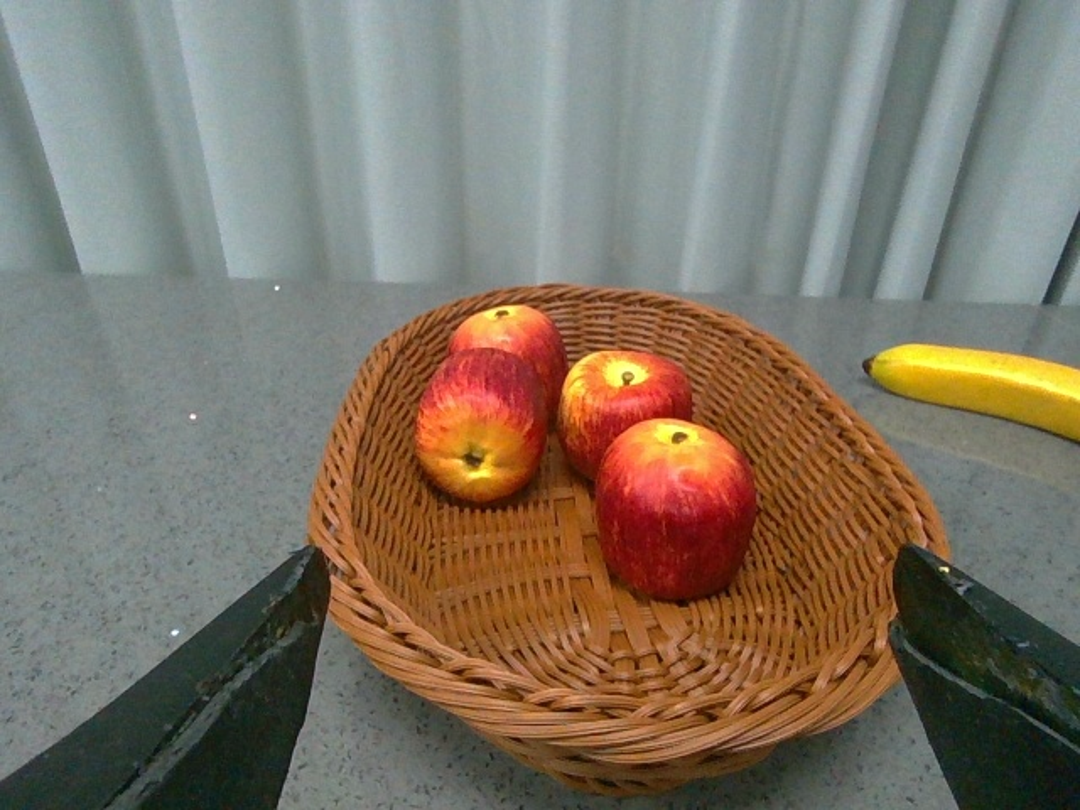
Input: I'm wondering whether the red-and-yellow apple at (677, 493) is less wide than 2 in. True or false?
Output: False.
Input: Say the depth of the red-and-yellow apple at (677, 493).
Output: Somewhere near 10.2 in.
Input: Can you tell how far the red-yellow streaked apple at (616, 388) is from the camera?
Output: It's about 13.0 in away.
